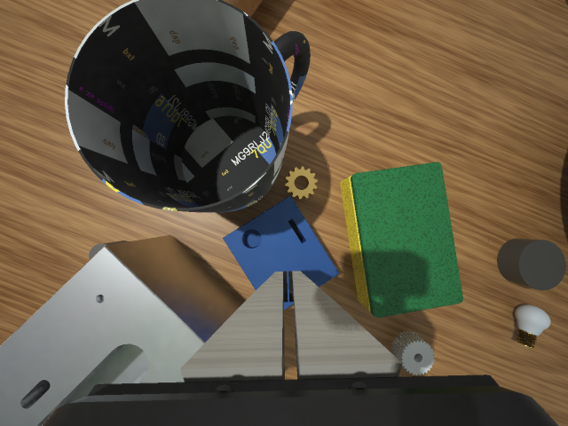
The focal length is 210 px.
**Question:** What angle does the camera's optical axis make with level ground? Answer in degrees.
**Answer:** 87 deg

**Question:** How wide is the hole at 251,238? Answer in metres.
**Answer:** 0.015m

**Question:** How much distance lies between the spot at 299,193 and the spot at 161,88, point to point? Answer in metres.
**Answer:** 0.119m

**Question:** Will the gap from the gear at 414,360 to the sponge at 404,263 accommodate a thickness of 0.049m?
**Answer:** No

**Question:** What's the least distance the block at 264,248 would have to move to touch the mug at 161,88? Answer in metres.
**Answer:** 0.010m

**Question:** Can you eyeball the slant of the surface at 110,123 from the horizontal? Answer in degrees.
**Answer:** 90 deg

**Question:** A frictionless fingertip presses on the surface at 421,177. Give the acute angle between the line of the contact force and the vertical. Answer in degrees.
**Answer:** 0 deg

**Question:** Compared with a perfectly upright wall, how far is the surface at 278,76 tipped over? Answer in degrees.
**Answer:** 0 deg

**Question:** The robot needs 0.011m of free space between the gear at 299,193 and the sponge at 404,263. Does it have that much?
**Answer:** Yes

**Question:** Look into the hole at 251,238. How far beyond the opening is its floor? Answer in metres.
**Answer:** 0.009m

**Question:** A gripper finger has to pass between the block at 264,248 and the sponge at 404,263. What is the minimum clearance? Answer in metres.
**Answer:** 0.018m

